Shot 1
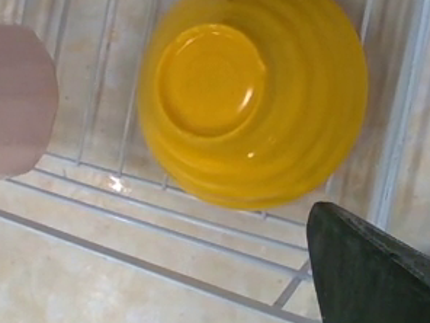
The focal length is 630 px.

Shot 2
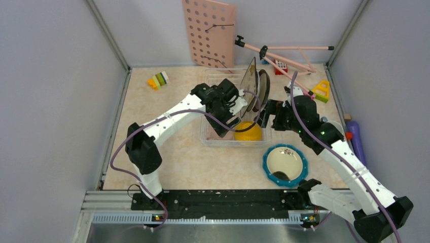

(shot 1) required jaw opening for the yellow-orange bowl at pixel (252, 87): 12 cm
